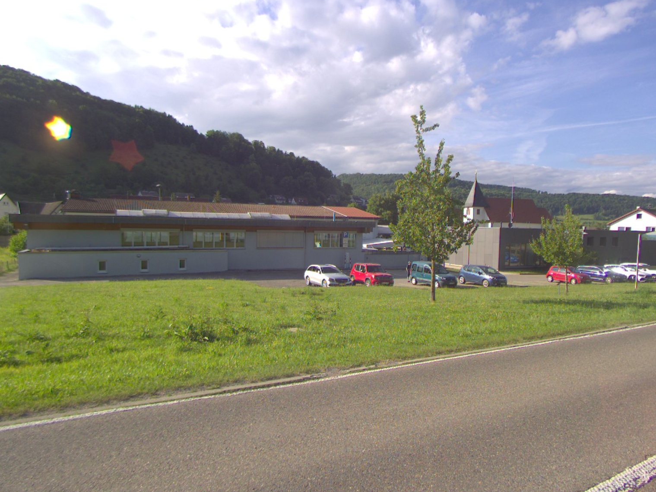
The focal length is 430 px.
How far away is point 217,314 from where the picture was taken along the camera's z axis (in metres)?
10.2

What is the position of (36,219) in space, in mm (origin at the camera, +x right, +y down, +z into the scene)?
(-23462, -2042, 33431)

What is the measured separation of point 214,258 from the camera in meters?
38.1

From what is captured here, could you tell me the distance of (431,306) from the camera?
1326 cm

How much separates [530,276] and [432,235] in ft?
90.9

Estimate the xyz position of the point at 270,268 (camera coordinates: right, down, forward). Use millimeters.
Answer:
(-5243, 2021, 38872)

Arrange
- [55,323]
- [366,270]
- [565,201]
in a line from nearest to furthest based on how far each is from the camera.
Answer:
[55,323] → [565,201] → [366,270]

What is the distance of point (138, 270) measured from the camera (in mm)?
34812

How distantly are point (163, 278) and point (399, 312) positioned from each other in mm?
20699

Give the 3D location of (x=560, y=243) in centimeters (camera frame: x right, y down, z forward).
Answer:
(1168, -12, 2178)

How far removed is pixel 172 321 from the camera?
373 inches

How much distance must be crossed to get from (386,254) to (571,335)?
1605 inches

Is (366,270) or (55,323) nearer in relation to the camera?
(55,323)

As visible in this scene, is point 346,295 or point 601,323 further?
point 346,295

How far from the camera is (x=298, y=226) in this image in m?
42.9

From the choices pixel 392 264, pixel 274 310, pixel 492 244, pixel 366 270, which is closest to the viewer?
pixel 274 310

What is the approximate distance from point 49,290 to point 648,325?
69.5ft

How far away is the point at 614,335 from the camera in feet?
25.6

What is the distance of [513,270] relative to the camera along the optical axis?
48.1 metres

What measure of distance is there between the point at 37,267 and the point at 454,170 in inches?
1210

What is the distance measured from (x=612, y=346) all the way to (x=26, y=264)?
1418 inches

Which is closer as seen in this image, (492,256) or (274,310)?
(274,310)

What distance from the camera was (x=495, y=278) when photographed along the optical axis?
32.8 metres
